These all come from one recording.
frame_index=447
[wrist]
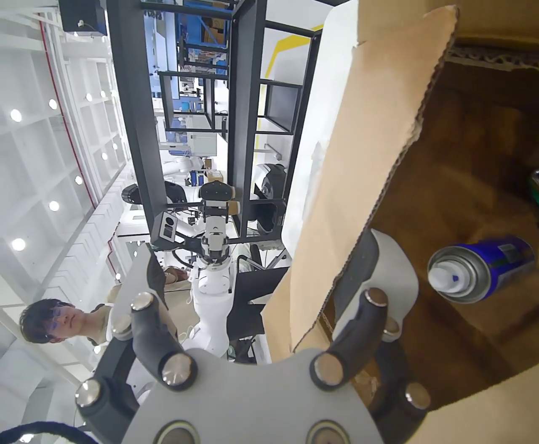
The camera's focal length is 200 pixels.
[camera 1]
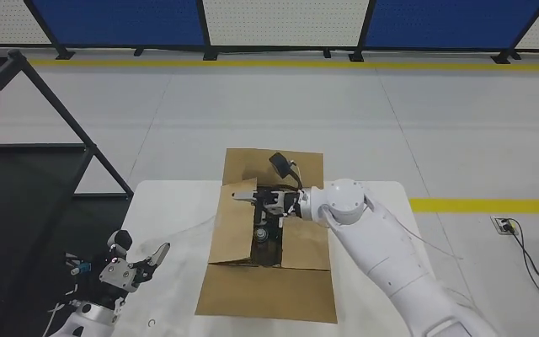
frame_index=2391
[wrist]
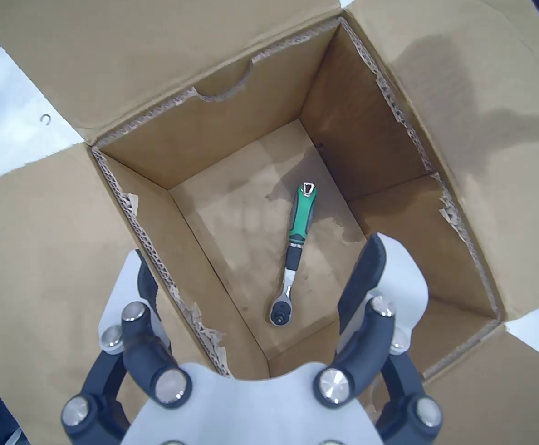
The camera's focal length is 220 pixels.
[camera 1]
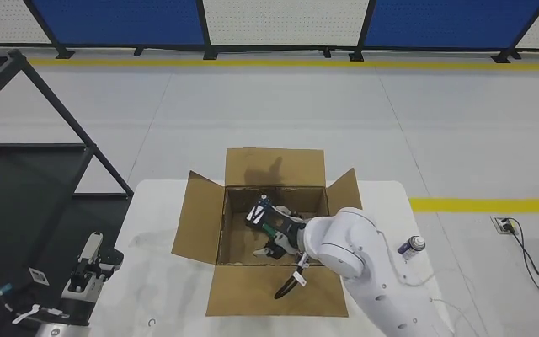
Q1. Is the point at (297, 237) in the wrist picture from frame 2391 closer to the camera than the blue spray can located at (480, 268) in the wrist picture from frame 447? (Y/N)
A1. N

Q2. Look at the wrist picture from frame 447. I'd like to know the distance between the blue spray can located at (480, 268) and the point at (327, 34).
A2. about 498 millimeters

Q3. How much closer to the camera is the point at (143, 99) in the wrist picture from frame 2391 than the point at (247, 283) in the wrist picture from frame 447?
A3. 856 millimeters

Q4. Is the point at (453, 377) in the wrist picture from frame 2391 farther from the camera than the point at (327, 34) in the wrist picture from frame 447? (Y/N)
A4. N

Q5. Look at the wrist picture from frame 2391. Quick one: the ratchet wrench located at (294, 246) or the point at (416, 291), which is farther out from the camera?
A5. the ratchet wrench located at (294, 246)

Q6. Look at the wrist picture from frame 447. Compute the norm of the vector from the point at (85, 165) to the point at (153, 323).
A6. about 5593 millimeters

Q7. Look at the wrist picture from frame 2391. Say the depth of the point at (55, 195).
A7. about 141 millimeters

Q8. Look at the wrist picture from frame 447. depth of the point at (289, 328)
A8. about 262 millimeters

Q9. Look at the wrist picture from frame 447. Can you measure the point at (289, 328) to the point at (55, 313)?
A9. about 984 millimeters

